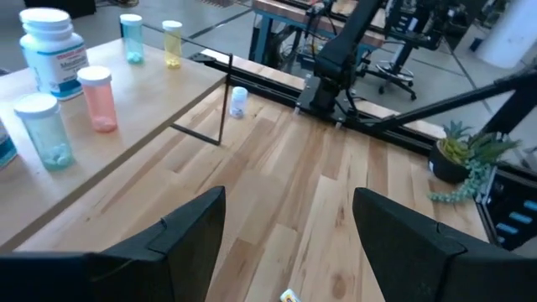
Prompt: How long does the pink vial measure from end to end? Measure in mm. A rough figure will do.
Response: 66

